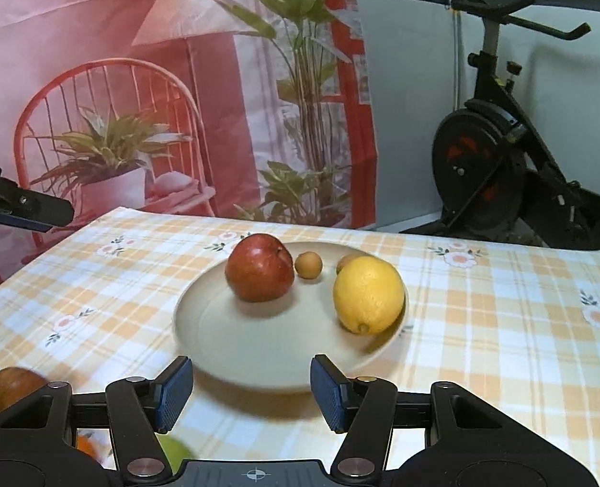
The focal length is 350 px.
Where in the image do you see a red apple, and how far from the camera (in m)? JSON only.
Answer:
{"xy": [260, 268], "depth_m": 0.300}

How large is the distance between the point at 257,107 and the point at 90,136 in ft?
1.26

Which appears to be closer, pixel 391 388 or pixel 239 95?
pixel 391 388

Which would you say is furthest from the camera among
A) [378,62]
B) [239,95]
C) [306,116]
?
[378,62]

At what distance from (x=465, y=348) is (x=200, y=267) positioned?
0.982ft

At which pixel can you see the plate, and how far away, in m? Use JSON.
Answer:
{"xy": [192, 323], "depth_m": 0.297}

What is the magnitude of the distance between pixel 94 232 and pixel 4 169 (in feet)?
0.85

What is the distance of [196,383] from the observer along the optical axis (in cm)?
25.0

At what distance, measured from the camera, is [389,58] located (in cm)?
125.7

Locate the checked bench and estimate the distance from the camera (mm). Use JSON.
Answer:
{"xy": [508, 351], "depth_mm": 242}

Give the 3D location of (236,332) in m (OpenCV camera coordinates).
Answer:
(-0.053, 0.076, 0.295)

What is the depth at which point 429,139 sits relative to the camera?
145.5 centimetres

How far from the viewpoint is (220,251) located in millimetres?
444

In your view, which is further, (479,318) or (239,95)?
(239,95)

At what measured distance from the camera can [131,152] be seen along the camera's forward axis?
672 mm

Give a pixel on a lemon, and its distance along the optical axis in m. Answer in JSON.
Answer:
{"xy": [367, 295], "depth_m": 0.258}

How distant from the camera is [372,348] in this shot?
0.836 feet

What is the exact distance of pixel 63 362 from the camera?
273mm

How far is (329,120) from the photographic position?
91.5 centimetres

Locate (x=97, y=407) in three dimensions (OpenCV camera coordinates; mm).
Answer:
(-52, 42, 74)

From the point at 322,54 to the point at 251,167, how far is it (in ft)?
1.17
